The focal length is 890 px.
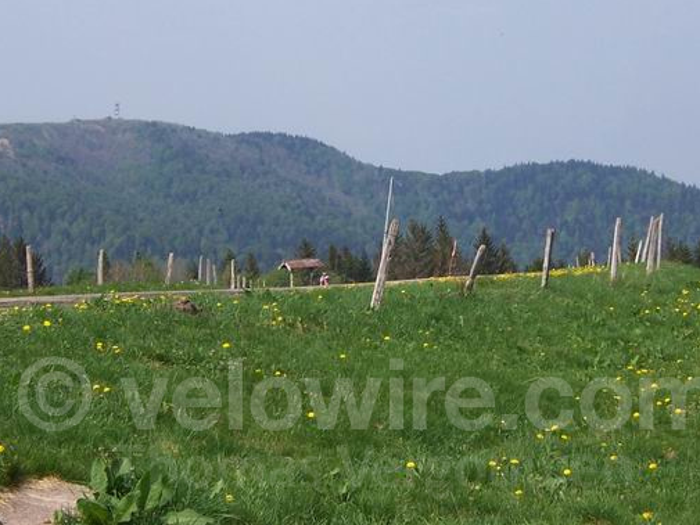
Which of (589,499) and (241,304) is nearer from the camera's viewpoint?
(589,499)

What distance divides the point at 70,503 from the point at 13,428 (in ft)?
6.76

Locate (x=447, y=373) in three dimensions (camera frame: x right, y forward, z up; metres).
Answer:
(1.61, 14.90, -1.83)

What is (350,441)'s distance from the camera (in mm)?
11535

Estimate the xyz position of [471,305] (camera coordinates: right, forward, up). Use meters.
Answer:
(2.88, 21.06, -1.01)

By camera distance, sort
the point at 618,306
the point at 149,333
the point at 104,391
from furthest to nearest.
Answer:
the point at 618,306
the point at 149,333
the point at 104,391

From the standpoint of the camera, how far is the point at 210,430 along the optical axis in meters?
11.1

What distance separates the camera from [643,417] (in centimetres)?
1342

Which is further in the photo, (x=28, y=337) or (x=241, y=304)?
(x=241, y=304)

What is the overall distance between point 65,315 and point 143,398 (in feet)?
14.3

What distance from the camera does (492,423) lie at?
1272cm

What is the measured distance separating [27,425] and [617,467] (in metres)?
6.64

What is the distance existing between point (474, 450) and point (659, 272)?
69.2 ft

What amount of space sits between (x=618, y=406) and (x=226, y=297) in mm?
8671

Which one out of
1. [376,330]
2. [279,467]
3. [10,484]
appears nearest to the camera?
[10,484]

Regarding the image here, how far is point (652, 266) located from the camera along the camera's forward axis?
31534mm

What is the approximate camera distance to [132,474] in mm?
7569

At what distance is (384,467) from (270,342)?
5.75 meters

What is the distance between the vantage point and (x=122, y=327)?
1490 cm

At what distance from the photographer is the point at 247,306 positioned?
17.9 meters

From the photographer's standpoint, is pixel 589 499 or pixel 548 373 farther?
pixel 548 373

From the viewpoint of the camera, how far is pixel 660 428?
42.8 ft

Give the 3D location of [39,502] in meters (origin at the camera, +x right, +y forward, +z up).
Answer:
(-2.65, 7.84, -2.04)
